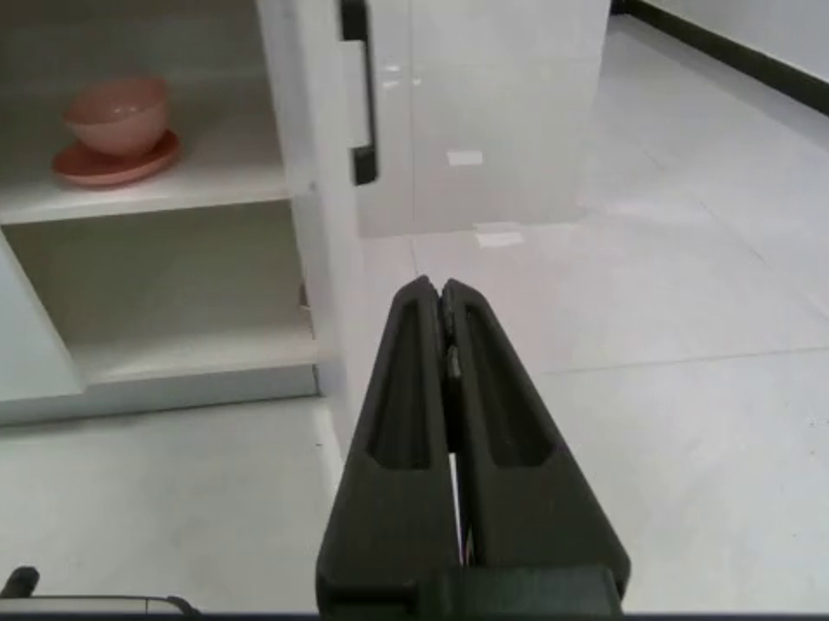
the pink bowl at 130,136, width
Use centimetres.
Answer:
14.2 centimetres.
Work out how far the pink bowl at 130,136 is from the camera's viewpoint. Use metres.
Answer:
0.756 metres.
